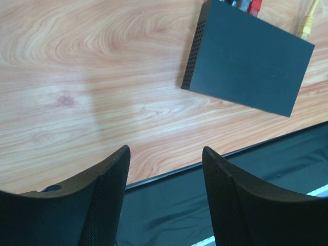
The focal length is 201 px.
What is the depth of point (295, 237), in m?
0.05
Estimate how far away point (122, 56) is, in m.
0.21
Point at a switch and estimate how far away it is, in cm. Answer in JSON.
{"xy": [250, 61], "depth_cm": 23.4}
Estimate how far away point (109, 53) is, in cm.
20.9
